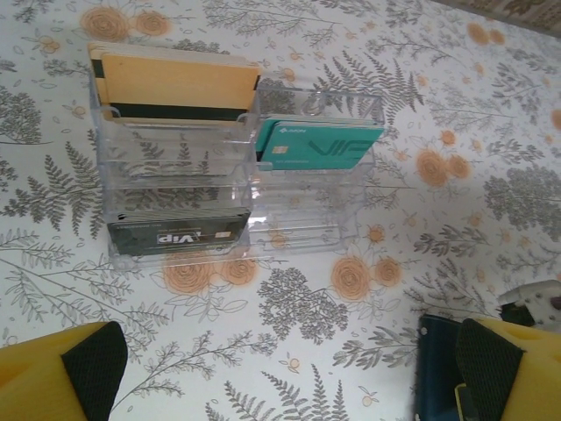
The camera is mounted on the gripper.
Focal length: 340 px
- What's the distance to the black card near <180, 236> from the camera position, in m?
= 0.249
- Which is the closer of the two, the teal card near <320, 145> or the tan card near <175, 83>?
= tan card
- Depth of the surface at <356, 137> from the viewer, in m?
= 0.255
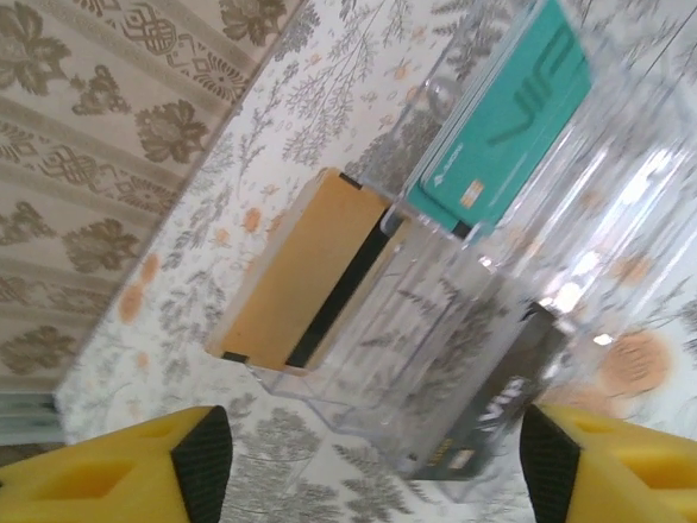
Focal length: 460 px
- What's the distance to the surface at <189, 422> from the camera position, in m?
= 0.084
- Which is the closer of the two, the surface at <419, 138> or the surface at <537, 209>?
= surface at <537, 209>
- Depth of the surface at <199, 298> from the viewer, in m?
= 0.405
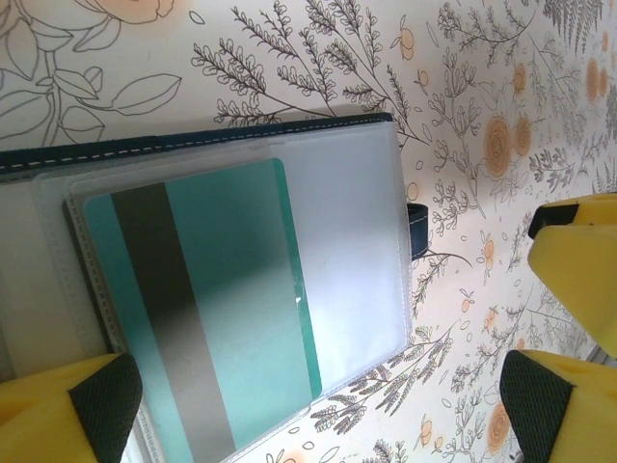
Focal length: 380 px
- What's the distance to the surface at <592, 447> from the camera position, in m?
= 0.064
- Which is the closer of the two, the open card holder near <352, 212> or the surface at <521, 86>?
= open card holder near <352, 212>
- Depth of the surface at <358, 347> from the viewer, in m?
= 0.149
